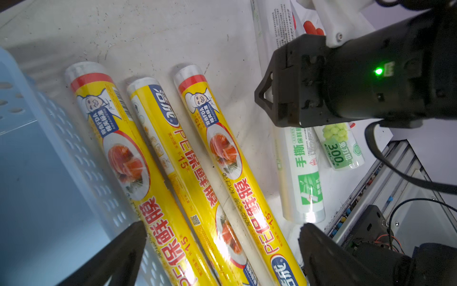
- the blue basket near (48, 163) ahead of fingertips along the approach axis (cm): 8.0
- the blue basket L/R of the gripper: left
